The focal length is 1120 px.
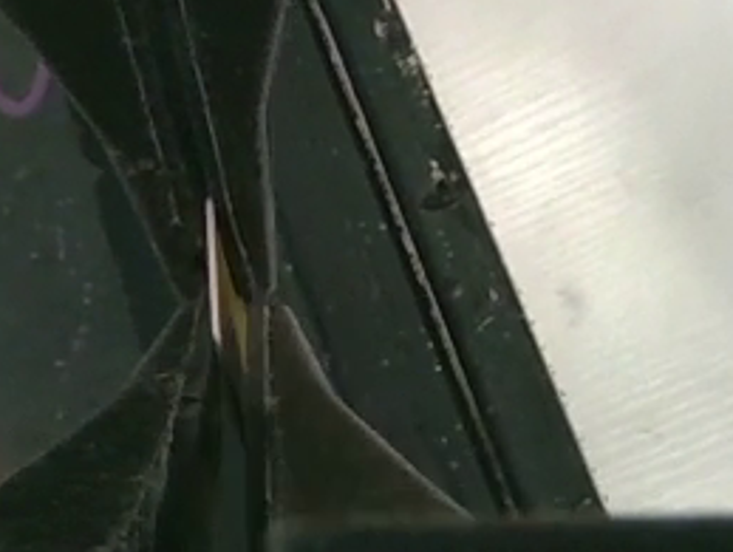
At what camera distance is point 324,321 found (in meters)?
0.43

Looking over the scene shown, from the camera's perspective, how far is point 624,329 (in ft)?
1.25

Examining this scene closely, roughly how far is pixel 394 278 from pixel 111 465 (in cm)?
33.4

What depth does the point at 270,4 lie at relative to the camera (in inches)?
4.68

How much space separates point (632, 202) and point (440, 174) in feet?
0.24

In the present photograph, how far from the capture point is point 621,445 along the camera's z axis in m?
0.38

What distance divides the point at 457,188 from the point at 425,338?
56 mm

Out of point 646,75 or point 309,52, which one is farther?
point 309,52

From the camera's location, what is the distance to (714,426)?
1.202 ft

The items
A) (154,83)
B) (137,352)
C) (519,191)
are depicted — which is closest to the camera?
(154,83)

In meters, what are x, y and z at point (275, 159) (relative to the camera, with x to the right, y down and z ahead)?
(-0.037, -0.047, 0.447)

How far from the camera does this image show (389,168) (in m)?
0.43

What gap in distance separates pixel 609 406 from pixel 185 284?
0.830 ft

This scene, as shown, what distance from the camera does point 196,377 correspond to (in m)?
0.11

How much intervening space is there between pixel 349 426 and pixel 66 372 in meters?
0.41

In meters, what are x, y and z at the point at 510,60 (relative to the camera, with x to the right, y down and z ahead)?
(0.052, -0.078, 0.401)

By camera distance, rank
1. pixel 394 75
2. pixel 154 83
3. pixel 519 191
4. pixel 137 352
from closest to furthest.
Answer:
pixel 154 83, pixel 519 191, pixel 394 75, pixel 137 352

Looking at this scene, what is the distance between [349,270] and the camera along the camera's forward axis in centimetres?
43.0

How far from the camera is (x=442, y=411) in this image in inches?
16.19

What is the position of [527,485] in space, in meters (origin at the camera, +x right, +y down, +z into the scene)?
(0.055, 0.071, 0.397)

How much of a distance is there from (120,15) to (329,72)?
0.33 m

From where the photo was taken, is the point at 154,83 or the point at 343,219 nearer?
the point at 154,83
